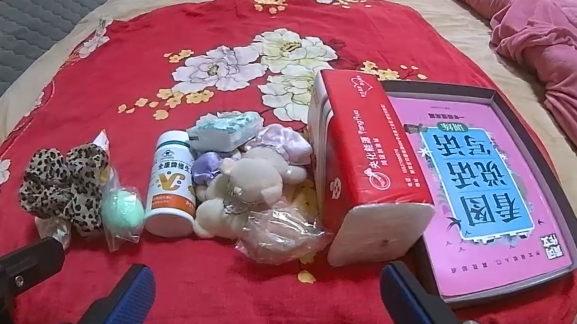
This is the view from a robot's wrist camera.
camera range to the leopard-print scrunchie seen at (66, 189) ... 252mm
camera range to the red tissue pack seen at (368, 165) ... 217mm
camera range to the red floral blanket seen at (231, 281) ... 238mm
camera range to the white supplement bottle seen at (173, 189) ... 271mm
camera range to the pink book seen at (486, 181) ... 295mm
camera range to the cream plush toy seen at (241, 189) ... 249mm
